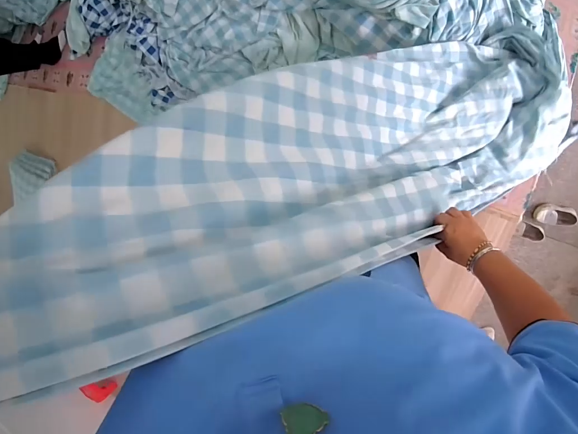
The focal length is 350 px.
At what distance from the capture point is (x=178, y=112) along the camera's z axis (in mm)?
390

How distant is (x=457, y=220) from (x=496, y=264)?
13.0 cm

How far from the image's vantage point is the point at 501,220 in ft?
3.717

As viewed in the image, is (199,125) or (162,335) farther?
(199,125)

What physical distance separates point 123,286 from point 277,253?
160mm

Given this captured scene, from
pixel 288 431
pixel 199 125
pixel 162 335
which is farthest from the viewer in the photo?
pixel 199 125

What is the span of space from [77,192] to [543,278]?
1.859 metres

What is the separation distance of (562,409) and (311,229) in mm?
305

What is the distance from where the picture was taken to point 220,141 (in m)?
0.432

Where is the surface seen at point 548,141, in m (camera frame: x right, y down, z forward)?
(0.871, -0.264, 0.908)

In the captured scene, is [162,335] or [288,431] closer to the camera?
[288,431]

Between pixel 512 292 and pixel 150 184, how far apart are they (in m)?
0.483

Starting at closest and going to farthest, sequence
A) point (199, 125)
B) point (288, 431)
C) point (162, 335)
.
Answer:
point (288, 431), point (162, 335), point (199, 125)

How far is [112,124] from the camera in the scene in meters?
1.629

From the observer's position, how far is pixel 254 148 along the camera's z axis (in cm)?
47.4

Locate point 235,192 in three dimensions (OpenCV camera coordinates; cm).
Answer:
(-6.3, -2.9, 40.4)

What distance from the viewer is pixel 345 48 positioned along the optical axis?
3.483 feet

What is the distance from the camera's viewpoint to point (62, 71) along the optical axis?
1503 millimetres

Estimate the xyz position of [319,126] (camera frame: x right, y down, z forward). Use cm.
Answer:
(5.1, -15.6, 58.1)

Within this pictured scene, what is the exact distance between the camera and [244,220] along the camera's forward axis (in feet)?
1.288

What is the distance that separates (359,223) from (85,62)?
69.86 inches

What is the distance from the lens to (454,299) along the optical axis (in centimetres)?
128.3
